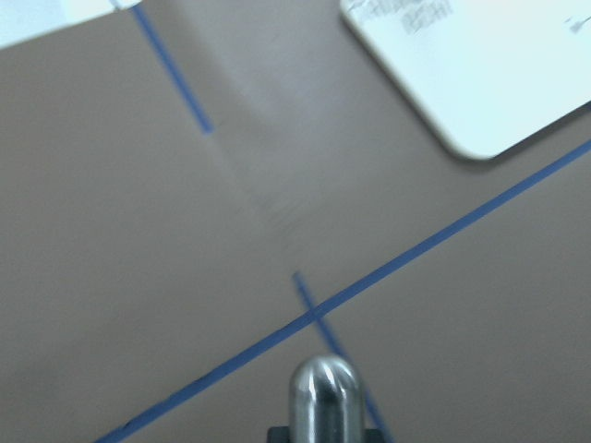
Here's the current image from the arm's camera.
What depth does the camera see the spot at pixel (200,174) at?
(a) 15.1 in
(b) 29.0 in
a
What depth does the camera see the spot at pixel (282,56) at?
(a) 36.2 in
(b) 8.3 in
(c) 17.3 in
c
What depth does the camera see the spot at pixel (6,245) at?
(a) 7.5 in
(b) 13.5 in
b
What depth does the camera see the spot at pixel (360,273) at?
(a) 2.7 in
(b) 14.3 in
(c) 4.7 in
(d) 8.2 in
b
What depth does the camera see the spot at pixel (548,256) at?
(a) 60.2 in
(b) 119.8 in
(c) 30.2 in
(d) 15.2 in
d
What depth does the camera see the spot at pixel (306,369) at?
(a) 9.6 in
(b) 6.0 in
b
